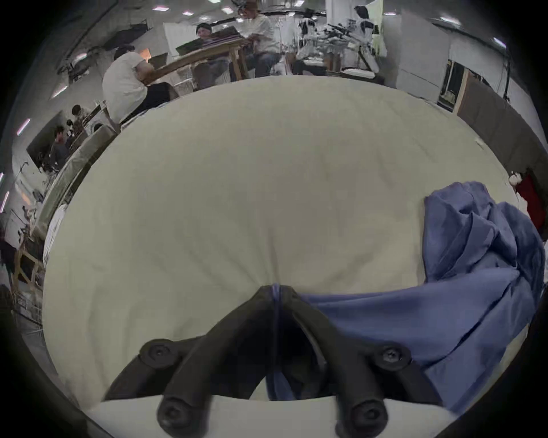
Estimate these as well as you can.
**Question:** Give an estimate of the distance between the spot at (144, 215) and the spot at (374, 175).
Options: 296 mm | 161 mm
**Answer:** 296 mm

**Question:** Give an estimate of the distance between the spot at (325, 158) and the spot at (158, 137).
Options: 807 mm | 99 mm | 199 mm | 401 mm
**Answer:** 401 mm

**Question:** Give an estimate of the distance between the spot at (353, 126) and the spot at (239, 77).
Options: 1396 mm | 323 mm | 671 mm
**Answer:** 1396 mm

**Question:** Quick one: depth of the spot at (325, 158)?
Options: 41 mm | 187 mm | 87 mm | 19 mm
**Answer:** 187 mm

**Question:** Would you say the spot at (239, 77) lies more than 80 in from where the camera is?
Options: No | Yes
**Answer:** No

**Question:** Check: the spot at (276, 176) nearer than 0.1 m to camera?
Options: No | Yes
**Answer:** No

